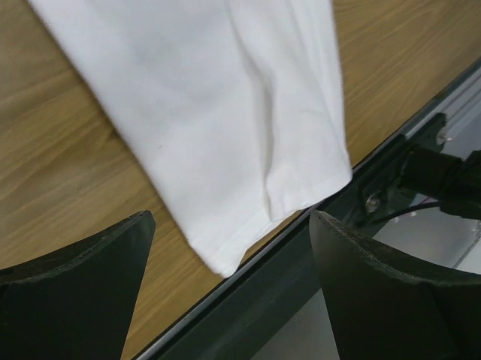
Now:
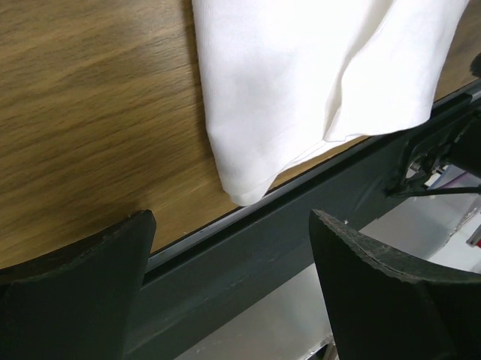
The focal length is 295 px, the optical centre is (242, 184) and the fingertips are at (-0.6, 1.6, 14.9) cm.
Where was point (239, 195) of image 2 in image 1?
[221, 272]
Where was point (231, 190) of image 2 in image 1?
[215, 272]
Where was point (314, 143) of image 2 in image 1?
[265, 225]
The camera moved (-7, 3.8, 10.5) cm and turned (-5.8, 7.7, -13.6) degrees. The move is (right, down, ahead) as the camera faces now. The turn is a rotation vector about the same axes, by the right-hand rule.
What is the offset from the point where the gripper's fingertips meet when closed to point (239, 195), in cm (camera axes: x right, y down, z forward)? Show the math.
In image 1: (221, 272)
Lens distortion: small
Without the rotation = (221, 272) rotated by (5.8, -7.7, 13.6) degrees = (165, 230)
Parallax in x = 165 - 239 = -74 px
Pixels from centre = 165 - 242 = -77 px
Depth = (focal length * move right - pixels from centre * move ahead) / parallax = (295 * (-7) - (-77) * 10.5) / (-74) = (-2065 - (-808.5)) / (-74) = -1256.5 / (-74) = 17.0 cm
Right of the camera = (x - centre x) * depth / focal length = (239 - 242) * 17.0 / 295 = -0.2 cm
Down from the camera = (y - centre y) * depth / focal length = (195 - 184) * 17.0 / 295 = 0.6 cm
From the fingertips = (right, down, depth) - fingertips = (-0.2, 0.6, 17.0) - (-0.6, 1.6, 14.9) = (0.4, -1.0, 2.1) cm
If I closed now, would that point be between the fingertips? no
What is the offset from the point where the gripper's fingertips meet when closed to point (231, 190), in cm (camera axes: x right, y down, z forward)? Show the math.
In image 1: (215, 272)
Lens distortion: small
Without the rotation = (215, 272) rotated by (5.8, -7.7, 13.6) degrees = (159, 229)
Parallax in x = 159 - 231 = -72 px
Pixels from centre = 159 - 242 = -83 px
Depth = (focal length * move right - pixels from centre * move ahead) / parallax = (295 * (-7) - (-83) * 10.5) / (-72) = (-2065 - (-871.5)) / (-72) = -1193.5 / (-72) = 16.6 cm
Right of the camera = (x - centre x) * depth / focal length = (231 - 242) * 16.6 / 295 = -0.6 cm
Down from the camera = (y - centre y) * depth / focal length = (190 - 184) * 16.6 / 295 = 0.3 cm
From the fingertips = (right, down, depth) - fingertips = (-0.6, 0.3, 16.6) - (-0.6, 1.6, 14.9) = (0.0, -1.3, 1.7) cm
If I closed now, would that point be between the fingertips? no
